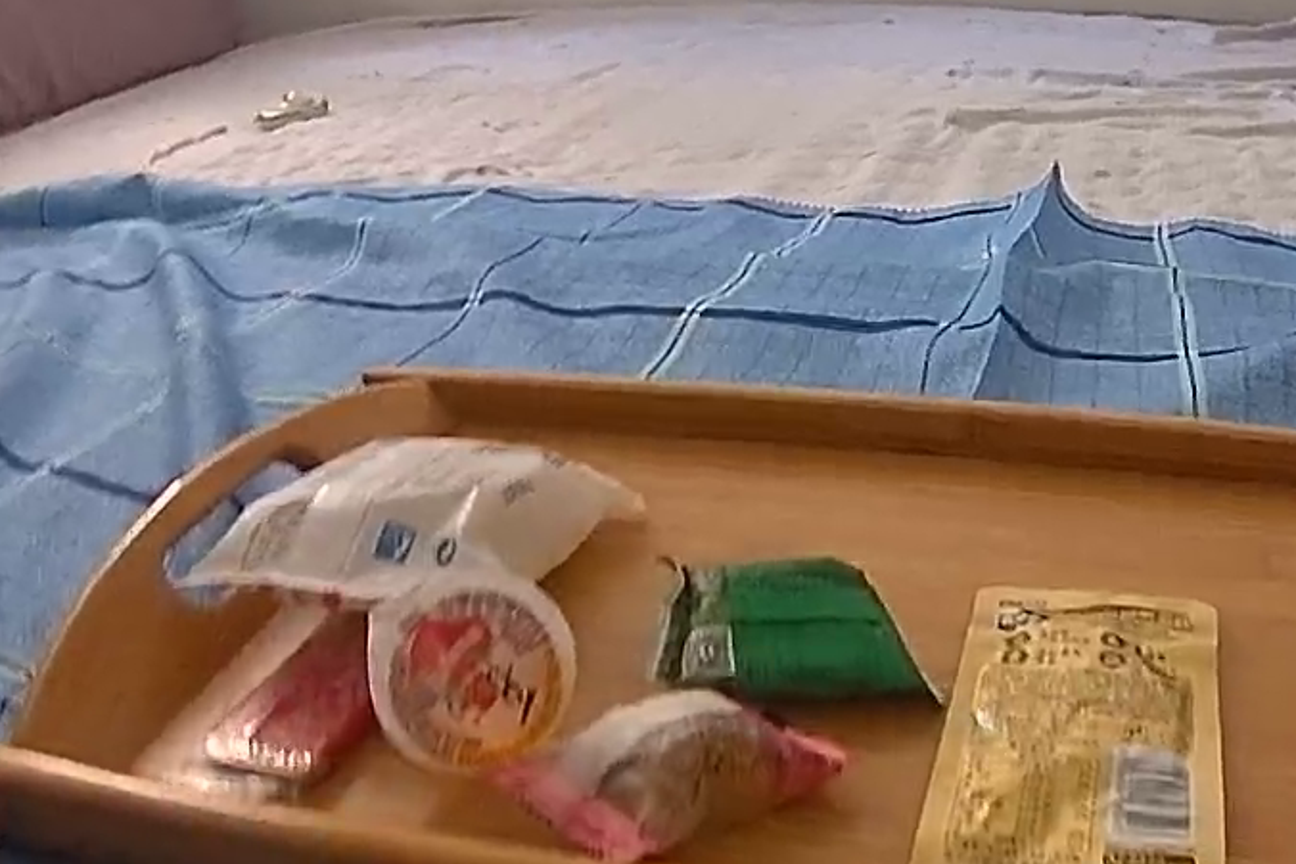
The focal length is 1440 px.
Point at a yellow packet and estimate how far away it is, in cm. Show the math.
Pixel: (1078, 750)
Edge pixels: (941, 745), (1220, 763)
Size in the image = sqrt((1220 - 941)^2 + (763 - 745)^2) = 280 px
Real size: about 6.4 cm
Distance = focal length * real size / size in the image = 1440 * 6.4 / 280 = 32.9 cm
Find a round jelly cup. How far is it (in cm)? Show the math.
Pixel: (474, 673)
Edge pixels: (470, 568), (470, 774)
Size in the image = 774 - 568 = 206 px
Real size: about 4.7 cm
Distance = focal length * real size / size in the image = 1440 * 4.7 / 206 = 32.9 cm
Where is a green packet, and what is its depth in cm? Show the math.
Pixel: (790, 625)
Edge pixels: (662, 637), (898, 628)
Size in the image = sqrt((898 - 662)^2 + (637 - 628)^2) = 236 px
Real size: about 5.7 cm
Distance = focal length * real size / size in the image = 1440 * 5.7 / 236 = 34.8 cm
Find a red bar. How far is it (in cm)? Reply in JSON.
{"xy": [292, 702], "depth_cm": 33.6}
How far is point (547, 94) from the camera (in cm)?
115.2
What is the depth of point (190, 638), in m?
0.359
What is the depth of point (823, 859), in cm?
29.7
